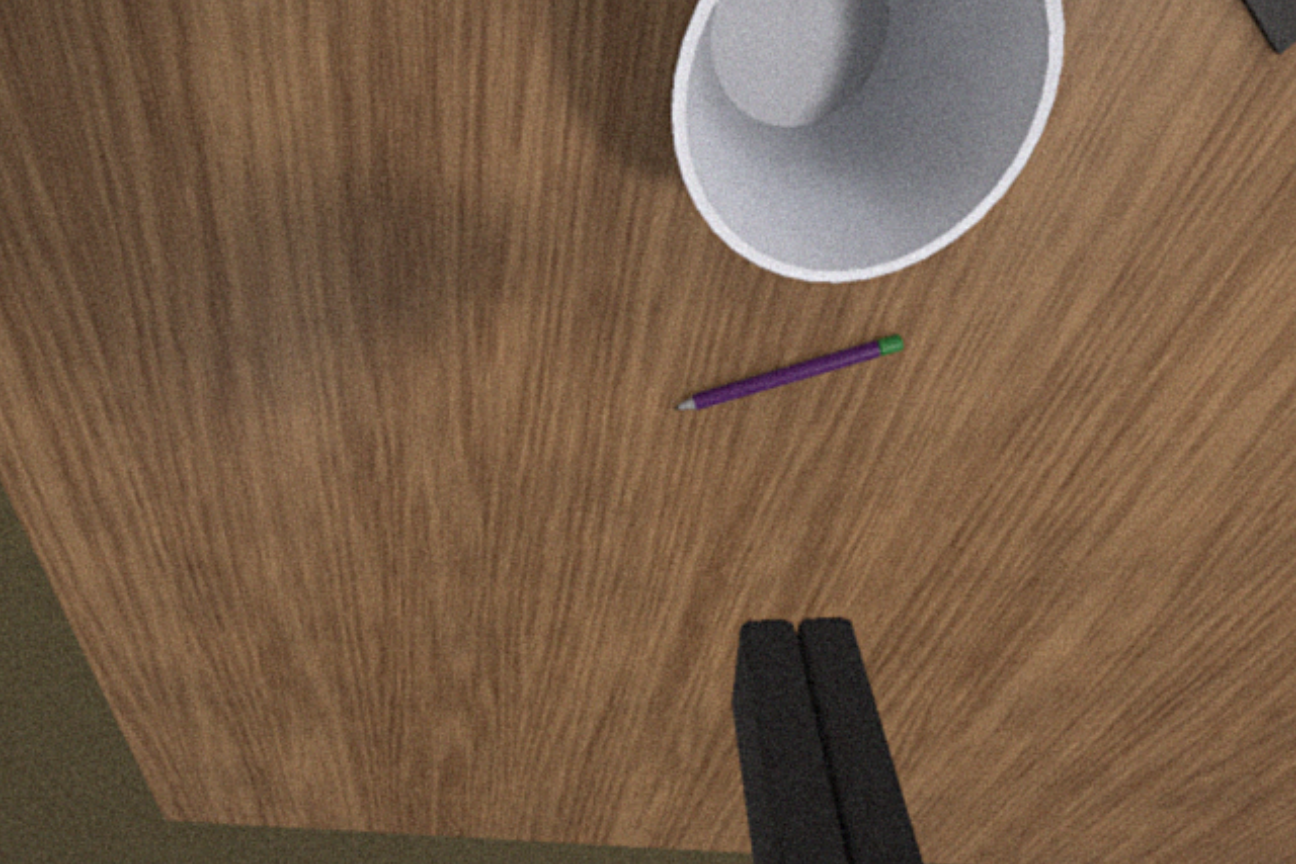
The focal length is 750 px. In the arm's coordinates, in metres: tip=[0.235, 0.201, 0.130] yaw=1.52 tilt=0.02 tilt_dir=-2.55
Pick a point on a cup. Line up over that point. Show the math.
Cup: at (865, 85)
Where the gripper would land: (696, 199)
Error right in the image ≈ 0.054 m
Error up in the image ≈ 0.038 m
Image right, in the arm's axes = (cos(yaw), sin(yaw)) = (cos(1.52), sin(1.52)) = (0.051, 0.999)
Image up, in the arm's axes = (-sin(yaw), cos(yaw)) = (-0.999, 0.051)
Move = error right × image right + error up × image up = 0.054 × (0.051, 0.999) + 0.038 × (-0.999, 0.051) = (-0.035, 0.056) m
Target = tip + move = (0.235, 0.201) + (-0.035, 0.056) = (0.200, 0.257) m
Distance to move = √((-0.035)² + 0.056²) = 0.066 m
Lined up already (within 0.02 m)? 0.066 ≥ 0.02, so no
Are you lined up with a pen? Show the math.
Pen: at (794, 373)
Where the gripper would land: (696, 199)
Error right in the image ≈ 0.043 m
Error up in the image ≈ -0.072 m
Image right, in the arm's axes = (cos(yaw), sin(yaw)) = (cos(1.52), sin(1.52)) = (0.051, 0.999)
Image up, in the arm's axes = (-sin(yaw), cos(yaw)) = (-0.999, 0.051)
Move = error right × image right + error up × image up = 0.043 × (0.051, 0.999) + (-0.072) × (-0.999, 0.051) = (0.074, 0.039) m
Target = tip + move = (0.235, 0.201) + (0.074, 0.039) = (0.309, 0.240) m
Distance to move = √(0.074² + 0.039²) = 0.084 m
Lined up (within 0.02 m)? 0.084 ≥ 0.02, so no
